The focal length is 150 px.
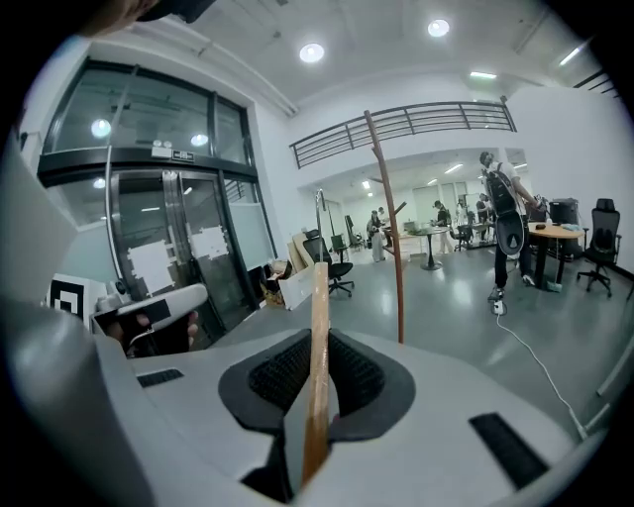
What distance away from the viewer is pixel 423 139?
8.916 ft

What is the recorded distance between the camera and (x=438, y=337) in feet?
3.868

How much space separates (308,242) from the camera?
9.231 feet

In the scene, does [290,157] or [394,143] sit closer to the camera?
[394,143]

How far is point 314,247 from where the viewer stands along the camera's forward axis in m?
2.862

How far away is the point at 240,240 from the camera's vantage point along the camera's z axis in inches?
106.37

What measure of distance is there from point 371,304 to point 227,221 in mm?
2844

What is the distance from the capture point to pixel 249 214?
2953mm

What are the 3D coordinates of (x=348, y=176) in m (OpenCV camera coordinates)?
(0.829, -2.380, 4.201)

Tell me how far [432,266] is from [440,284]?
78.9 centimetres

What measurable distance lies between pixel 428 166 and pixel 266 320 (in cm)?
623.3

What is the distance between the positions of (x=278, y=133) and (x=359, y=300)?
188.46 inches

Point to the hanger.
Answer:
(319, 355)

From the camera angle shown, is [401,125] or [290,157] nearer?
[401,125]

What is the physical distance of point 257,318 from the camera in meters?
2.460

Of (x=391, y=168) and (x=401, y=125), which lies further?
(x=391, y=168)

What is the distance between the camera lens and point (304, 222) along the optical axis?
4.405 metres

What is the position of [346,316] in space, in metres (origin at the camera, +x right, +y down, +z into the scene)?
(0.369, 0.896, 2.076)
